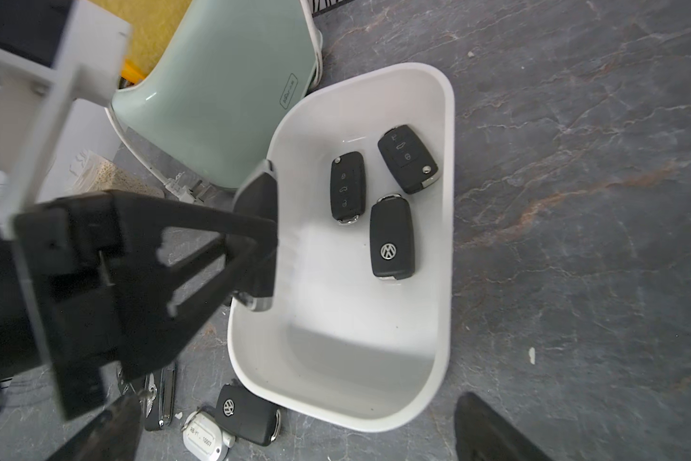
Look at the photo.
If I drew a straight line from the storage box at column 345, row 353 to the boxed key at column 391, row 237, how long would it be?
A. 8 inches
B. 5 inches
C. 4 inches
Answer: C
What is the depth value of the storage box?
A. 10 inches
B. 6 inches
Answer: A
